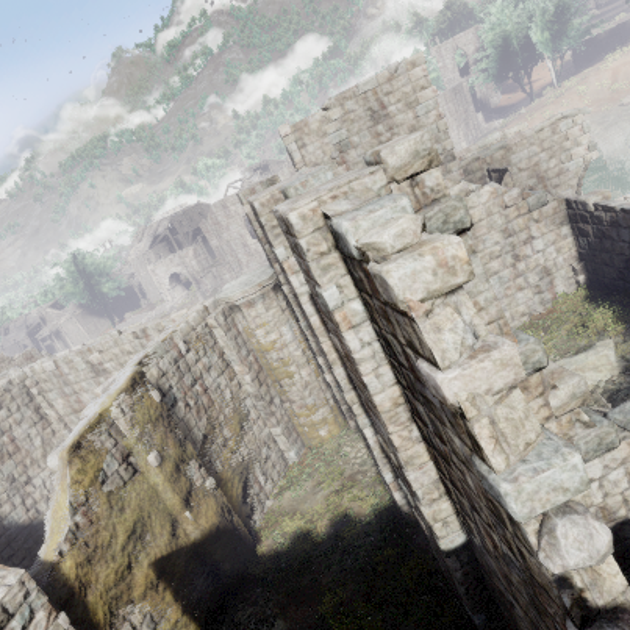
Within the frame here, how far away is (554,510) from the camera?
441 cm

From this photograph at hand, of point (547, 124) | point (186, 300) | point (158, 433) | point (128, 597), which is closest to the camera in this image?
point (128, 597)

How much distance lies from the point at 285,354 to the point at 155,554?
7.13 m

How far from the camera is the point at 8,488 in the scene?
59.2 feet

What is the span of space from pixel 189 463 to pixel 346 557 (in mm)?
4586

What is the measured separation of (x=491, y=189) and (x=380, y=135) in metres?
5.77

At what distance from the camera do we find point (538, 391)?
7.58 meters

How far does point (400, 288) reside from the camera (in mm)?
4540

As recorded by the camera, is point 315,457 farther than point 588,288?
No

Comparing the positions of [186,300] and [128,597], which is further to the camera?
[186,300]

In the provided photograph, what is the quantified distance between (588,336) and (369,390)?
11.4 meters

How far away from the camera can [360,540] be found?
12396 mm

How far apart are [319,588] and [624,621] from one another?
8674 millimetres

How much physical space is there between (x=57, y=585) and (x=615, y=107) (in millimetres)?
53939

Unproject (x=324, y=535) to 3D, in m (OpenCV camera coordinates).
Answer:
(0.24, 5.89, 13.09)

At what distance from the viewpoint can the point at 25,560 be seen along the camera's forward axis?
58.5ft

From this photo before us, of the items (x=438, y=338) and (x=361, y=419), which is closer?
(x=438, y=338)

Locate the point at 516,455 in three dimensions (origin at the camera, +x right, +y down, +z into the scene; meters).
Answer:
(1.81, 1.27, 4.49)

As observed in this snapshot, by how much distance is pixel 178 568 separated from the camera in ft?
38.3

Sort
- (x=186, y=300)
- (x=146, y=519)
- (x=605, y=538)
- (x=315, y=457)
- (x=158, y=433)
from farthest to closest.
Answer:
(x=186, y=300) → (x=315, y=457) → (x=158, y=433) → (x=146, y=519) → (x=605, y=538)

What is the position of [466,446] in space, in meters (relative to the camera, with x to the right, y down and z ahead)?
(1.50, 1.31, 4.94)

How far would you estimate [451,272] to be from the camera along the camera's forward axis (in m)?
4.60

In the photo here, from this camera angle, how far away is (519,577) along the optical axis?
5458 mm
